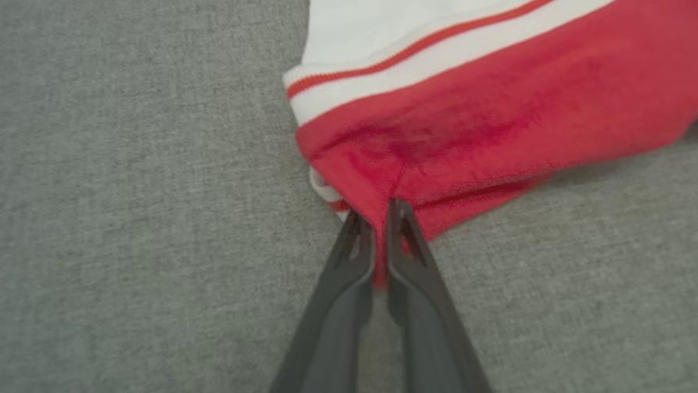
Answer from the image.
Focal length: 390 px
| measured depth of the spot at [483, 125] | 10.4 centimetres. |
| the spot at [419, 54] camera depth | 11.2 centimetres. |
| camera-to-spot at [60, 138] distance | 11.5 centimetres. |
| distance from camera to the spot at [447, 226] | 10.2 centimetres. |
